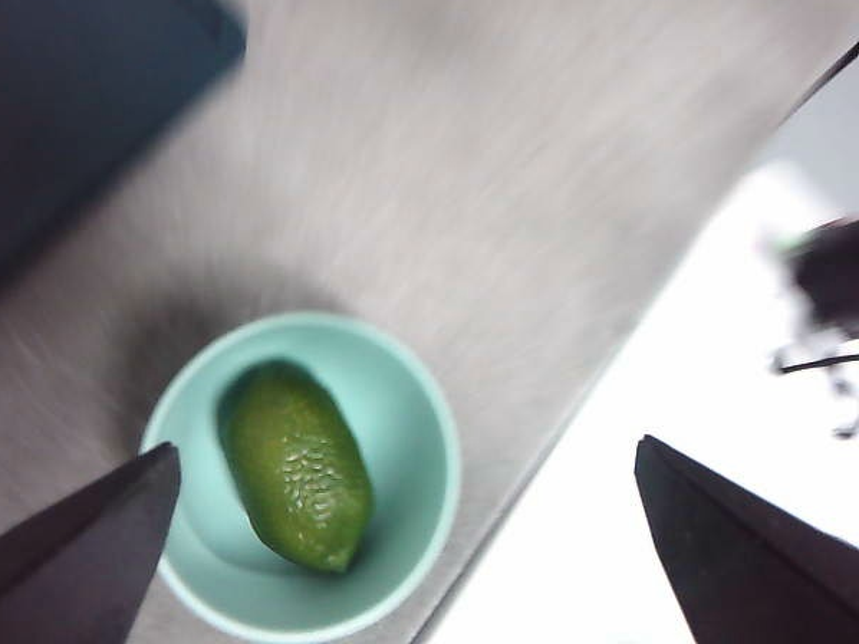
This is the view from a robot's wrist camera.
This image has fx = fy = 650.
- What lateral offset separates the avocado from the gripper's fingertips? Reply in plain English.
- Just about 4.5 centimetres to the left.
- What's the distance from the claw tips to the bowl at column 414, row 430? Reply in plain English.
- The bowl is 15.6 centimetres away.
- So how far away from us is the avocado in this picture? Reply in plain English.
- 25.5 centimetres.
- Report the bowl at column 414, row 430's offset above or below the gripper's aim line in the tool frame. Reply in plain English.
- It's 7.8 centimetres down in the gripper's frame.
